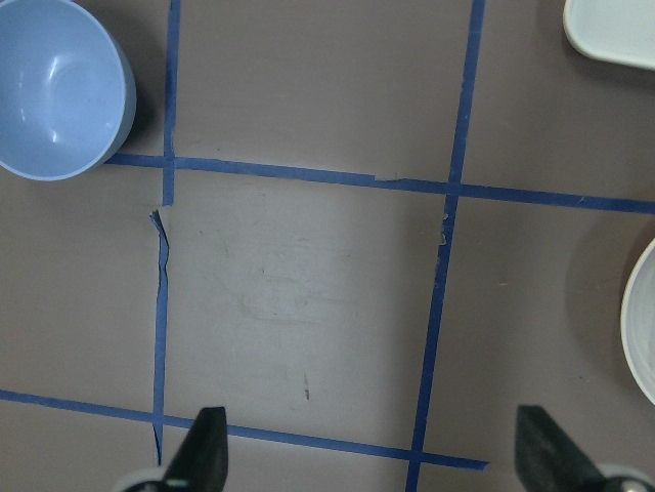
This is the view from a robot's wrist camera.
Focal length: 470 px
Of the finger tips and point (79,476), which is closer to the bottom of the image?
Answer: Point (79,476)
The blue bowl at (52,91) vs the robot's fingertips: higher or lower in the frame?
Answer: Higher
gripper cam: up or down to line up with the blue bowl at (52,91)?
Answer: up
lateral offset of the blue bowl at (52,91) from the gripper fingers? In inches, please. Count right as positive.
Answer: -9.8
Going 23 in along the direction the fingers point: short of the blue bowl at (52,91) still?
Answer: No
